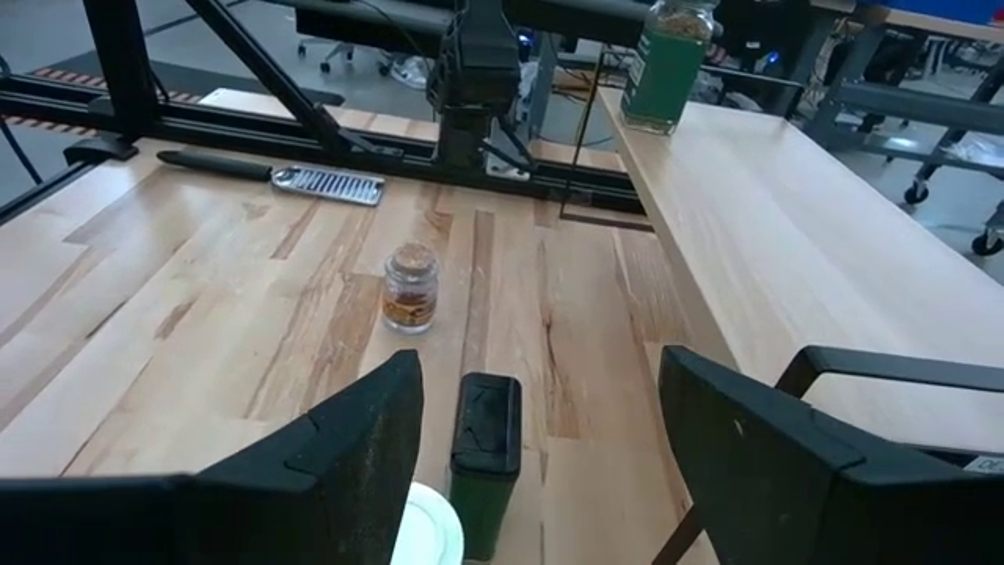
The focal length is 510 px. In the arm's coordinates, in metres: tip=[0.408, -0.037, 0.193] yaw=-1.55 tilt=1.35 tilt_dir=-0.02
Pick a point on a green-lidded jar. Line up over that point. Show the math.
Green-lidded jar: pixel (678, 32)
Where the gripper would land: below the picture
Offset right in the picture ≈ 0.108 m
Offset up in the picture ≈ 0.317 m
Picture right, in the arm's axes = (cos(yaw), sin(yaw)) = (cos(-1.55), sin(-1.55)) = (0.021, -1.000)
Picture up, in the arm's axes = (-sin(yaw), cos(yaw)) = (1.000, 0.021)
Move = offset right · picture right + offset up · picture up = 0.108 · (0.021, -1.000) + 0.317 · (1.000, 0.021) = (0.319, -0.101) m
Target = tip + move = (0.408, -0.037) + (0.319, -0.101) = (0.727, -0.138) m
Distance to move = √(0.319² + (-0.101)²) = 0.335 m
Lined up before moving (within 0.02 m)? 0.335 ≥ 0.02, so no
